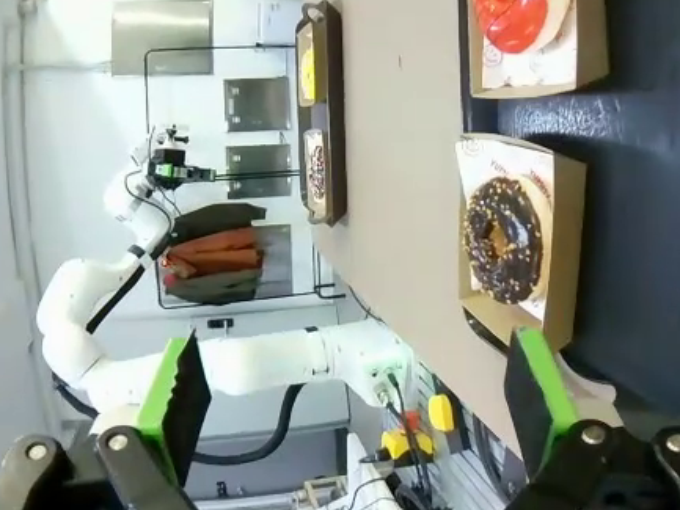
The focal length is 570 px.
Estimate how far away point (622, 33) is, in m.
0.30
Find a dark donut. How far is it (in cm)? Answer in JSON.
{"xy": [506, 272], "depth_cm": 39.1}
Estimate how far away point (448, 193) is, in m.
0.57
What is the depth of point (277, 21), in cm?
446.1
